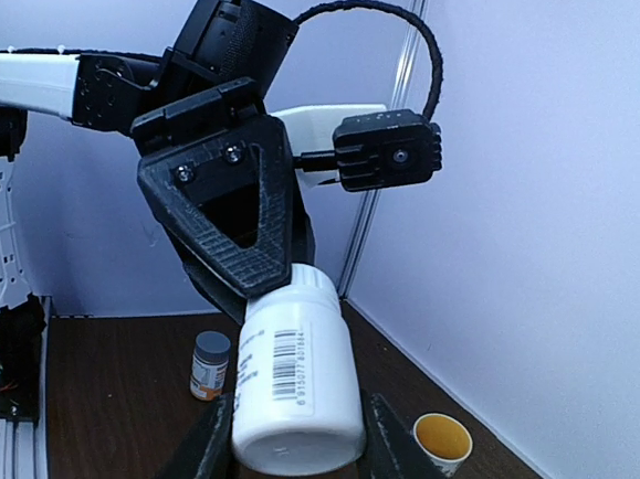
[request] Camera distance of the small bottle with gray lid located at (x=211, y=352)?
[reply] 49.4 cm
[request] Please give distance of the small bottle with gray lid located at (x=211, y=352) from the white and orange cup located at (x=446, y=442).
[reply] 35.4 cm
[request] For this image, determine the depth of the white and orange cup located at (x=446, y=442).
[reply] 41.9 cm
